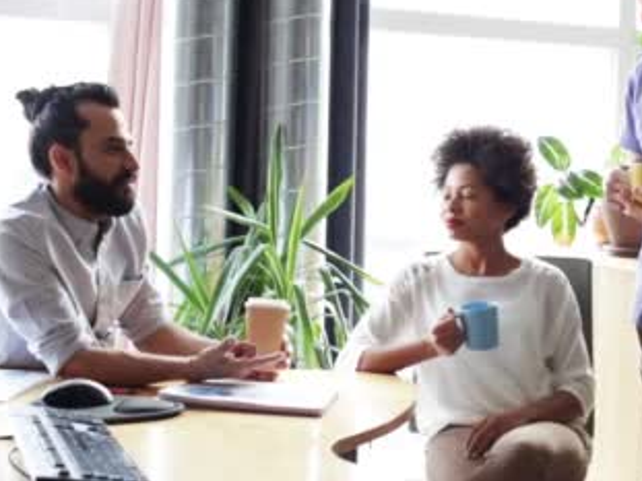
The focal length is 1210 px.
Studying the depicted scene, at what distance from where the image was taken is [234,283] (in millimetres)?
3672

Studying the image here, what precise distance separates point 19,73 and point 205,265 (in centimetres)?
102

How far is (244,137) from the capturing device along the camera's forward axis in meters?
4.23

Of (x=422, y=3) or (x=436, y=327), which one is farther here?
(x=422, y=3)

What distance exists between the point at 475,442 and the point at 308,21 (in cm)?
217

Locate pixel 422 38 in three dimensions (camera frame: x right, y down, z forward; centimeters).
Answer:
(40, -81, 484)

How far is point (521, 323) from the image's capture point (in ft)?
7.88

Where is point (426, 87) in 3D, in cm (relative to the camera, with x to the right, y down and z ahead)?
(42, -62, 487)

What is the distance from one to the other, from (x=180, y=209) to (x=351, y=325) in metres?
0.69

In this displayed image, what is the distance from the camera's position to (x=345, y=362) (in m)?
2.53

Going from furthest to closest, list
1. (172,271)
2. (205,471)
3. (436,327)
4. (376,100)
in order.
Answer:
(376,100) → (172,271) → (436,327) → (205,471)

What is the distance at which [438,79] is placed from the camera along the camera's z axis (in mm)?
4892

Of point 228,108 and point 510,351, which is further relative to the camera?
point 228,108

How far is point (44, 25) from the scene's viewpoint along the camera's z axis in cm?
438

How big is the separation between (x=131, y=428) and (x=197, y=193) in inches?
85.5

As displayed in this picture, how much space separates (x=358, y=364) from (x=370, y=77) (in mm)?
2438

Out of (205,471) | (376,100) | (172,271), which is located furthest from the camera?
(376,100)

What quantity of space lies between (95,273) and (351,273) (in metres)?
1.82

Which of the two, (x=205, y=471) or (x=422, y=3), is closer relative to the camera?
(x=205, y=471)

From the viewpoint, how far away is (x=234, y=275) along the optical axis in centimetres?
373

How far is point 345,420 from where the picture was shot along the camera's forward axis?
202cm

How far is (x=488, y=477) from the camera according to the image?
2.12 m

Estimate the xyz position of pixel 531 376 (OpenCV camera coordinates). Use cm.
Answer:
(42, 27, 238)
